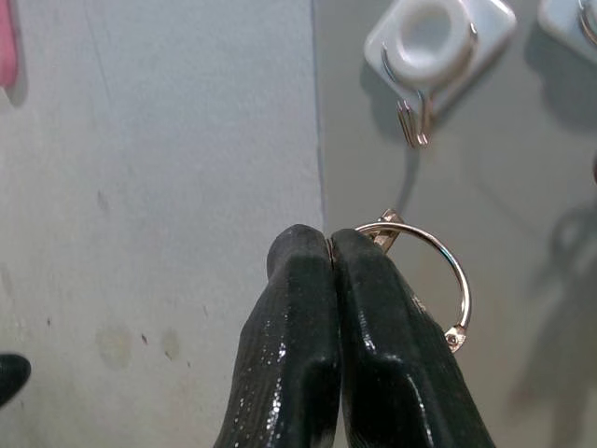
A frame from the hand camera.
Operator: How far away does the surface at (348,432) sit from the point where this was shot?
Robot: Approximately 2.6 inches.
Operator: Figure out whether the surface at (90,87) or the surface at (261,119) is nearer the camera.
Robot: The surface at (261,119).
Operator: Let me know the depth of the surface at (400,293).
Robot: Approximately 2.7 inches.
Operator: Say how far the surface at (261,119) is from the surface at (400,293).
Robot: Approximately 5.8 inches.
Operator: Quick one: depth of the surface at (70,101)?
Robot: Approximately 13.4 inches.
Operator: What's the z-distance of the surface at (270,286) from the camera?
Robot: Approximately 2.8 inches.
